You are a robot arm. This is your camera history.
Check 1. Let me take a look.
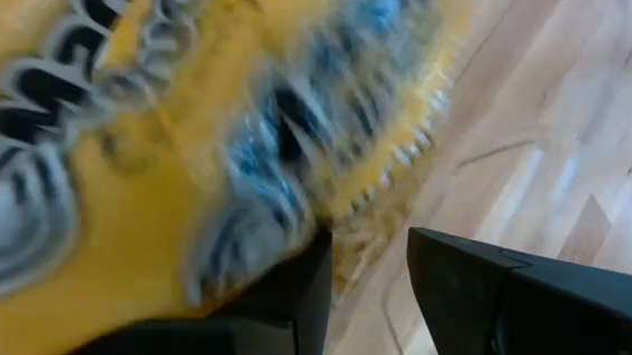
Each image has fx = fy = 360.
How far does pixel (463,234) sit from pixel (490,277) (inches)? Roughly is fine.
Approx. 7 inches.

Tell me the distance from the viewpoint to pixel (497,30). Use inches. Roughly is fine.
Approx. 9 inches.

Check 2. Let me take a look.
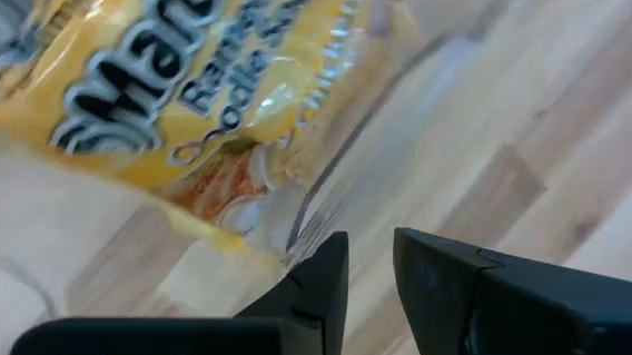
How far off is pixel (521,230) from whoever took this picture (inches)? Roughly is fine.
Approx. 8 inches.

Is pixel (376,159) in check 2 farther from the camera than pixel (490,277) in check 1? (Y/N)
Y.

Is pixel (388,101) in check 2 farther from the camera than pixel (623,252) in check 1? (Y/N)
N.

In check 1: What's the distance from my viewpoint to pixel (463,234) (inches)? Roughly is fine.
Approx. 9 inches.

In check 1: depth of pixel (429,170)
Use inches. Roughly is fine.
Approx. 8 inches.

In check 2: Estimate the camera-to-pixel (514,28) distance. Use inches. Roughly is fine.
Approx. 7 inches.

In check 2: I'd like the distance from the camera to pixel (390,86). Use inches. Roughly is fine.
Approx. 7 inches.

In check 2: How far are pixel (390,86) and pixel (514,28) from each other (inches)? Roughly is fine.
Approx. 3 inches.

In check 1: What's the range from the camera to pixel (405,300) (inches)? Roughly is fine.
Approx. 8 inches.

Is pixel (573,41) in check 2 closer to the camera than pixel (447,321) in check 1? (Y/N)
N.

